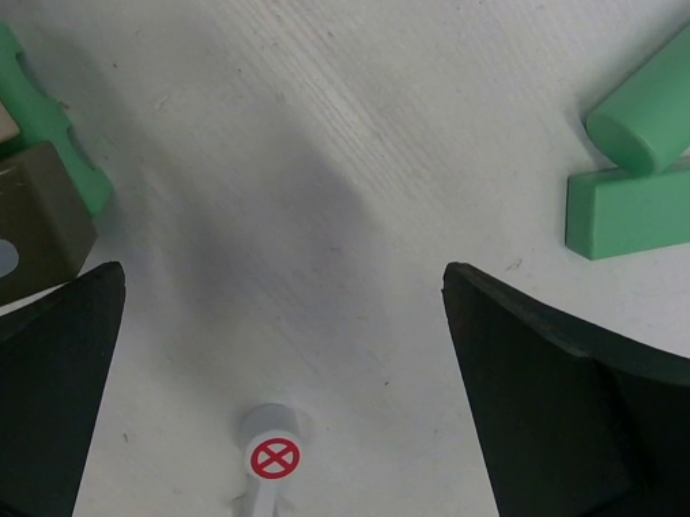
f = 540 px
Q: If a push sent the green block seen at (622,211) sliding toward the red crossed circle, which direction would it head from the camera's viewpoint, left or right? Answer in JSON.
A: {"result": "left"}
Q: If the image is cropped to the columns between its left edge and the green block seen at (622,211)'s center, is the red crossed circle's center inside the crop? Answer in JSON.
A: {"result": "yes"}
